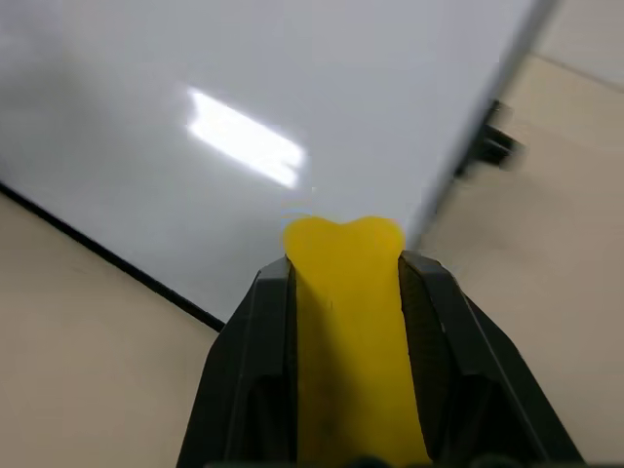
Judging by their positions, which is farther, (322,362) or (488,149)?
(488,149)

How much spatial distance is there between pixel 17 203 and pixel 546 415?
0.224m

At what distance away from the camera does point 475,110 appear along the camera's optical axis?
0.527ft

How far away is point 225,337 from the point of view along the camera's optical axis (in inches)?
2.70

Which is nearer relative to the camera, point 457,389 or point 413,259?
point 457,389

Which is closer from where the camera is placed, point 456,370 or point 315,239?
point 456,370

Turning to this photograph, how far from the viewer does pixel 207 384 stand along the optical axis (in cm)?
6.3

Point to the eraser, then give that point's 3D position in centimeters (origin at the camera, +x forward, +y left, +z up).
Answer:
[346,322], at (8.8, -0.9, -2.0)

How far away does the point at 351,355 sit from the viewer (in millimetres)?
85

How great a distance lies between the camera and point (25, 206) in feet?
0.609

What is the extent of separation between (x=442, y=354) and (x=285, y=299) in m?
0.030

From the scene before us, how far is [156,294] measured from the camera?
0.177 metres

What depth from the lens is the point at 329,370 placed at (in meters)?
0.084

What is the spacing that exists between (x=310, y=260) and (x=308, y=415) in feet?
0.113

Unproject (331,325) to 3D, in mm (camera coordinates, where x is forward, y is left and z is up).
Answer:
(87, -5, -21)

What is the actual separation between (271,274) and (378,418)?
37 millimetres

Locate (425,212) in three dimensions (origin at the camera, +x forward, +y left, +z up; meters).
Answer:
(0.163, -0.050, 0.009)

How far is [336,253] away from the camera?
9.5cm
